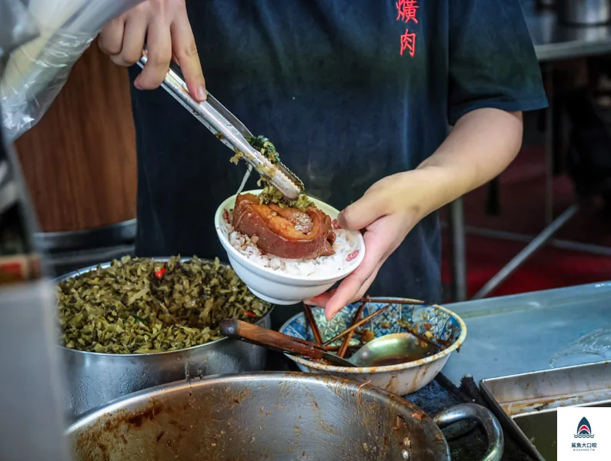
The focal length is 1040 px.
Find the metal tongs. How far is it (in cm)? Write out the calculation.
Position in the image: (230, 132)
Endpoints: (142, 54), (299, 194)
Span in the image = √((299 − 142)² + (194 − 54)²) = 210 px
Actual span ≈ 17.3 cm
Depth = focal length × actual span ÷ span in the image = 1040 × 17.3 ÷ 210 = 85.7 cm
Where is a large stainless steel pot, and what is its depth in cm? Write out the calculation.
Position in the image: (149, 367)
Endpoints: (68, 378), (265, 350)
Span in the image = √((265 − 68)² + (378 − 350)²) = 199 px
Actual span ≈ 15.1 cm
Depth = focal length × actual span ÷ span in the image = 1040 × 15.1 ÷ 199 = 78.9 cm
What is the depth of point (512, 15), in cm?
106.3
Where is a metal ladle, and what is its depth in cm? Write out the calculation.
Position in the image: (309, 349)
Endpoints: (220, 331), (428, 354)
Span in the image = √((428 − 220)² + (354 − 331)²) = 209 px
Actual span ≈ 17.7 cm
Depth = focal length × actual span ÷ span in the image = 1040 × 17.7 ÷ 209 = 88.1 cm
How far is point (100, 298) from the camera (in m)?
0.888
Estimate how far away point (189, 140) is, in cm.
110.2
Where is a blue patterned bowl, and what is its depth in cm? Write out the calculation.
Position in the image: (383, 327)
Endpoints: (280, 332), (463, 339)
Span in the image = √((463 − 280)² + (339 − 332)²) = 183 px
Actual span ≈ 16.3 cm
Depth = focal length × actual span ÷ span in the image = 1040 × 16.3 ÷ 183 = 92.6 cm
